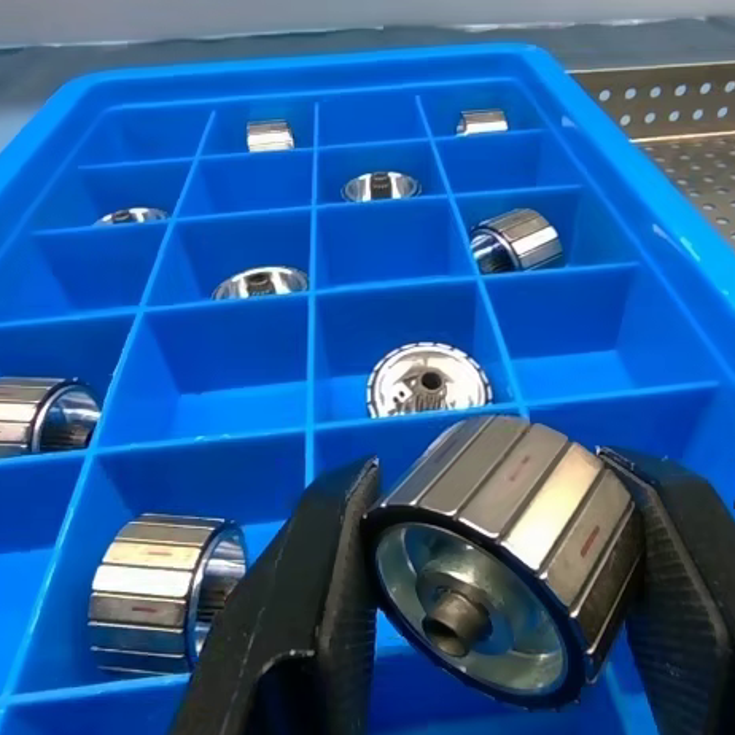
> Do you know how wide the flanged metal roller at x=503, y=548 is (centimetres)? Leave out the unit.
3.2
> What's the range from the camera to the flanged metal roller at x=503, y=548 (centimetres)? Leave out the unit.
7.1
